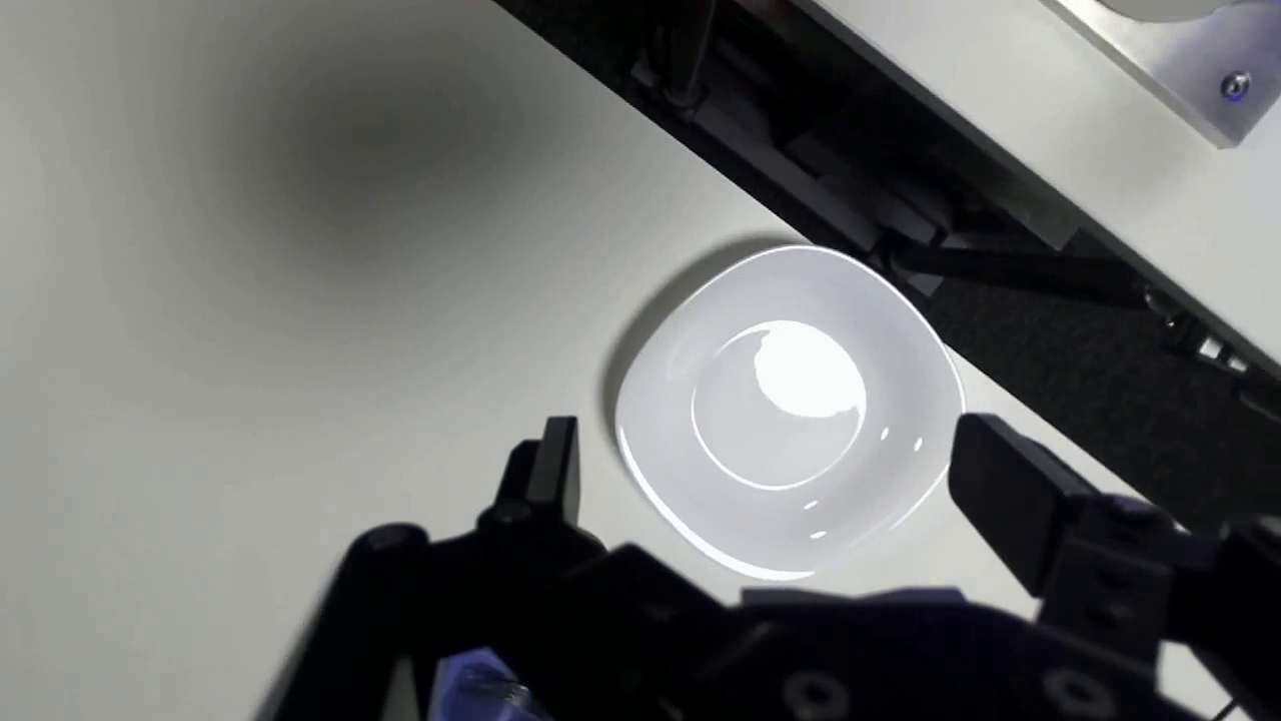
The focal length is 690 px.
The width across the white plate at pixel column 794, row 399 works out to 21.5 centimeters.
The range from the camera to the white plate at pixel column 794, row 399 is 48.3 centimeters.
